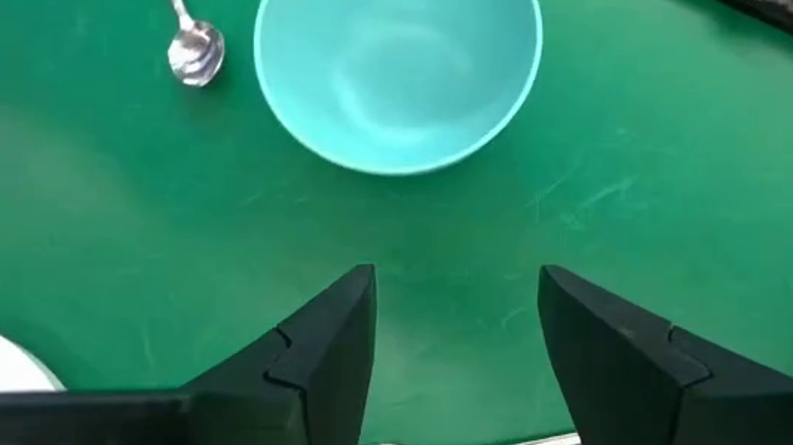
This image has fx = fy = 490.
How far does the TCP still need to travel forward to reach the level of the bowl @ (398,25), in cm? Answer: In the pointing direction, the distance still to close between the jaws and the bowl @ (398,25) is 21.9cm.
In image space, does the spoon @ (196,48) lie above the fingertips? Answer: Yep.
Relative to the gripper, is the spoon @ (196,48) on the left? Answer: yep
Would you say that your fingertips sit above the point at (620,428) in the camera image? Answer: Yep.
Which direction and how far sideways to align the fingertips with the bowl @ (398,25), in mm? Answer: The side offset from the fingertips to the bowl @ (398,25) works out to 27mm left.
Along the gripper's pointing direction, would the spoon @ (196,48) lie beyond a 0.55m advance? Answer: nope
